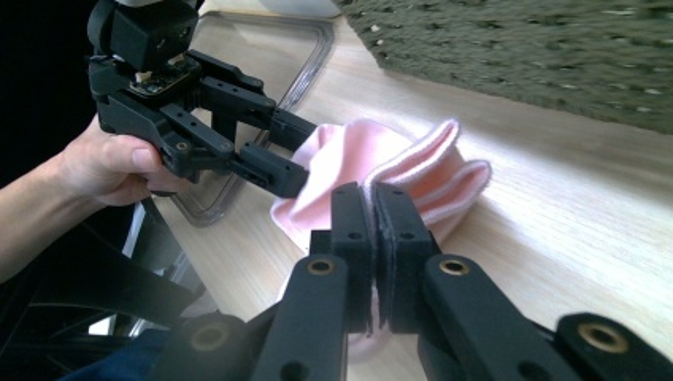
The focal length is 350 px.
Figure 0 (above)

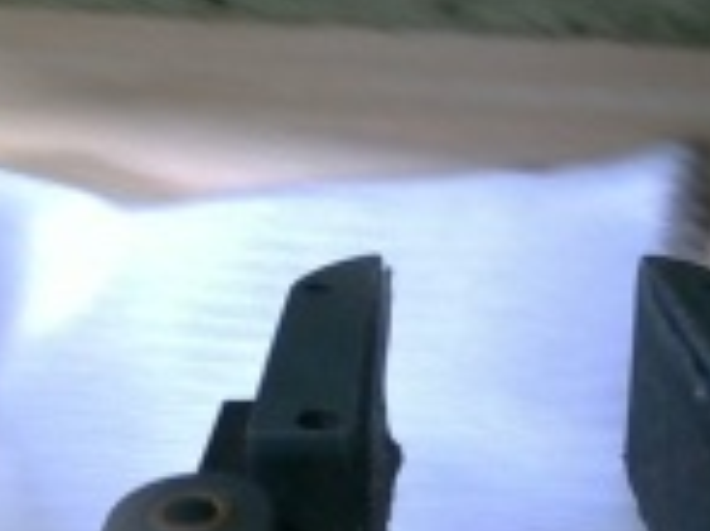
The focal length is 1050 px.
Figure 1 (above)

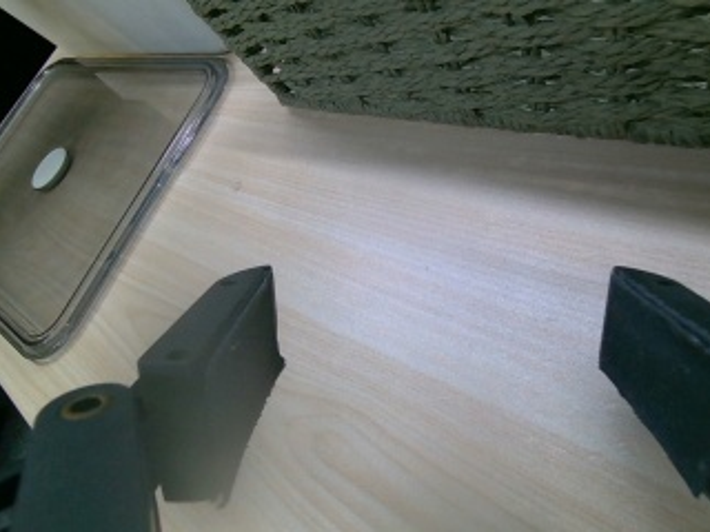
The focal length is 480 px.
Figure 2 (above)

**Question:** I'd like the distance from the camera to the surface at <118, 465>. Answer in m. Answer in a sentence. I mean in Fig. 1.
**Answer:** Relative to the camera, the surface at <118, 465> sits at a depth of 0.175 m.

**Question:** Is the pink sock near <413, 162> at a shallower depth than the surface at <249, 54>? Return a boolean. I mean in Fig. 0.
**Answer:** true

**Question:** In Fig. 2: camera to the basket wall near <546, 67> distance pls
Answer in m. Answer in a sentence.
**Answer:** The estimated depth of the basket wall near <546, 67> from the camera is 0.132 m.

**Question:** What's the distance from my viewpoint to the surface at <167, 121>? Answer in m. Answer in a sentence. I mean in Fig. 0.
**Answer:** The depth of the surface at <167, 121> is 0.187 m.

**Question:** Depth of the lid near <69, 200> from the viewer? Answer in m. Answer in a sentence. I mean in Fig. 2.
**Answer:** The camera sees the lid near <69, 200> at a depth of 0.338 m.

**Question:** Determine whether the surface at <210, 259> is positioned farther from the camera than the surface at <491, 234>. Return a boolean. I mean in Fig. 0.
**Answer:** true

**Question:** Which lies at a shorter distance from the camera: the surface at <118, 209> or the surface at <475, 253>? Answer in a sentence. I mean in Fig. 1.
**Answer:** Of the surface at <118, 209> and the surface at <475, 253>, nearest the camera position is the surface at <475, 253>.

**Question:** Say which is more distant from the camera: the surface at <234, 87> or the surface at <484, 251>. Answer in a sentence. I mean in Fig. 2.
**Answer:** Between the surface at <234, 87> and the surface at <484, 251>, the more distant from the lens is the surface at <234, 87>.

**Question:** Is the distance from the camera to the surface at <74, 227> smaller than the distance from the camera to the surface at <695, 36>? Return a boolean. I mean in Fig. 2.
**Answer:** false

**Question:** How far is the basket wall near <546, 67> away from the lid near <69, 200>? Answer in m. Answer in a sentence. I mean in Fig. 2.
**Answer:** The direct distance between the basket wall near <546, 67> and the lid near <69, 200> works out to 0.319 m.

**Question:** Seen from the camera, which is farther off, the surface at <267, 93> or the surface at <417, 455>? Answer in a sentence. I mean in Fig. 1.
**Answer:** Depth comparison of the surface at <267, 93> and the surface at <417, 455>: the farther is the surface at <267, 93>.

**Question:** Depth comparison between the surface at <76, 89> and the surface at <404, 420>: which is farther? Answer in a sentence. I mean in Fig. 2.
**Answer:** Of the surface at <76, 89> and the surface at <404, 420>, the camera is farther from the surface at <76, 89>.

